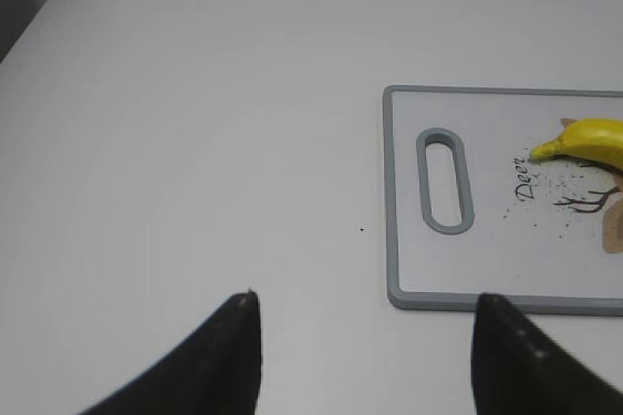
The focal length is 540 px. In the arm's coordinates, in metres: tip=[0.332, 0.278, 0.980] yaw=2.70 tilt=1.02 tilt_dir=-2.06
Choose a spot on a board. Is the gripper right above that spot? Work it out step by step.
Board: at (404, 219)
Going straight down, the gripper lands: below the picture
Error right in the picture: about 0.052 m
Error up in the picture: about 0.188 m
Picture right, in the arm's axes = (cos(yaw), sin(yaw)) = (cos(2.70), sin(2.70)) = (-0.904, 0.427)
Picture up, in the arm's axes = (-sin(yaw), cos(yaw)) = (-0.427, -0.904)
Move = error right * picture right + error up * picture up = 0.052 * (-0.904, 0.427) + 0.188 * (-0.427, -0.904) = (-0.127, -0.148) m
New position = tip + move = (0.332, 0.278) + (-0.127, -0.148) = (0.205, 0.130) m
Distance to move = sqrt((-0.127)^2 + (-0.148)^2) = 0.195 m
Lined up (within 0.02 m)? 0.195 >= 0.02, so no
